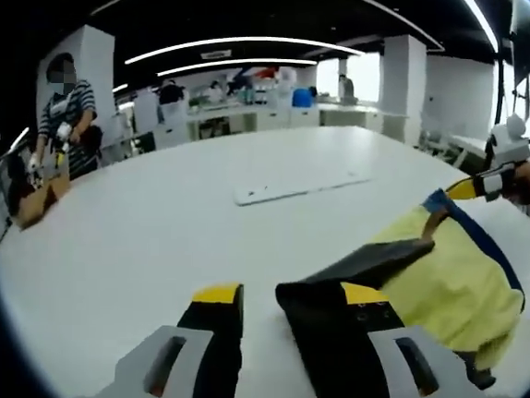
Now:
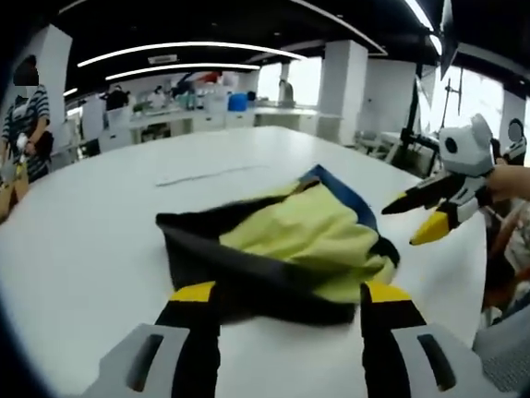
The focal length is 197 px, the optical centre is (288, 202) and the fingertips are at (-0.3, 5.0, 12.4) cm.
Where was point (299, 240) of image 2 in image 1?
[468, 313]
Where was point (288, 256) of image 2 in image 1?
[469, 341]
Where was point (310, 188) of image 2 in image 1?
[442, 225]
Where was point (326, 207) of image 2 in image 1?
[476, 259]
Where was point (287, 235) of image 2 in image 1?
[451, 304]
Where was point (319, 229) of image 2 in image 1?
[487, 297]
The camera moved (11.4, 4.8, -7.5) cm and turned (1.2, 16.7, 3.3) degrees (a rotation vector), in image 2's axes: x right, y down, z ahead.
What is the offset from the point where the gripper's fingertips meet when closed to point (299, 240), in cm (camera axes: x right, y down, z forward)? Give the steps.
Match in image 1: (468, 313)
Lens distortion: too large to triangulate
Depth by eye ≈ 20.2 cm
Right of the camera = (x - centre x) · depth / focal length = (299 - 288) · 20.2 / 197 = 1.1 cm
Down from the camera = (y - centre y) · depth / focal length = (240 - 202) · 20.2 / 197 = 3.9 cm
From the fingertips = (right, down, depth) - fingertips = (1.1, 3.9, 20.2) - (-0.3, 5.0, 12.4) = (1.4, -1.1, 7.8) cm
Between the fingers? no
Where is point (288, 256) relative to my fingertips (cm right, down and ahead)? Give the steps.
Match in image 1: (469, 341)
Lens distortion: too large to triangulate
Depth by eye ≈ 18.9 cm
Right of the camera = (x - centre x) · depth / focal length = (288 - 288) · 18.9 / 197 = 0.0 cm
Down from the camera = (y - centre y) · depth / focal length = (256 - 202) · 18.9 / 197 = 5.2 cm
From the fingertips = (right, down, depth) - fingertips = (0.0, 5.2, 18.9) - (-0.3, 5.0, 12.4) = (0.3, 0.2, 6.5) cm
Between the fingers? no
